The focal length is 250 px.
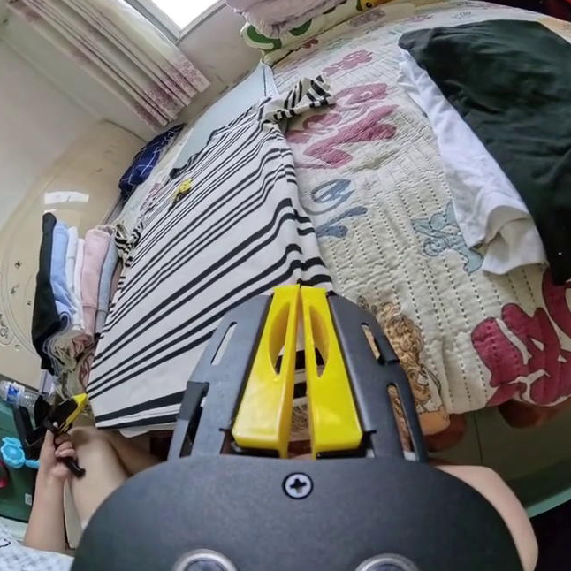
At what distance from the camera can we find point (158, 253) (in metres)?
0.612

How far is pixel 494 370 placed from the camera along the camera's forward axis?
0.167 metres

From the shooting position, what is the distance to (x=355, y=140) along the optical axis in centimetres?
39.1

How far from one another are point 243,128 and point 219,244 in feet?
1.519

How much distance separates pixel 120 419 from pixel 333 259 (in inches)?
20.04

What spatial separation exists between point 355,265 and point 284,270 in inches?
3.30

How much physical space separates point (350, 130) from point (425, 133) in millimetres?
152

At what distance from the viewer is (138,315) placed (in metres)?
0.529

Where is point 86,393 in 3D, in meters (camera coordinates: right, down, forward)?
(-0.646, 0.334, 0.605)

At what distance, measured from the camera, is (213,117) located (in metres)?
1.251

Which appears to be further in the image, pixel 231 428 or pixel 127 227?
pixel 127 227

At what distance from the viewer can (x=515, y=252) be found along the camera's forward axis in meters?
0.154

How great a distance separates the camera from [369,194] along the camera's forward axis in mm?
310

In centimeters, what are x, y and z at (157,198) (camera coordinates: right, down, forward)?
(-53.5, -36.4, 93.6)

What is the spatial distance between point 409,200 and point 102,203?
2.444 metres

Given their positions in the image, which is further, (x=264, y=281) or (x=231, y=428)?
(x=264, y=281)

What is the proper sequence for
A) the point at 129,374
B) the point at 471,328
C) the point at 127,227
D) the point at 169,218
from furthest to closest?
the point at 127,227 → the point at 169,218 → the point at 129,374 → the point at 471,328

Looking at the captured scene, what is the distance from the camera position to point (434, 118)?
27.2 cm

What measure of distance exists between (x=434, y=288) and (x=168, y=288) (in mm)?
464

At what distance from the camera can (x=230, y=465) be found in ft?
0.155

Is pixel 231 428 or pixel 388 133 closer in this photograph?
pixel 231 428

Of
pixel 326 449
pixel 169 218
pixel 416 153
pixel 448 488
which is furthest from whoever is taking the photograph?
pixel 169 218

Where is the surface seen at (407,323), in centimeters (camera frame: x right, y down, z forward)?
(11.7, 3.5, 22.0)
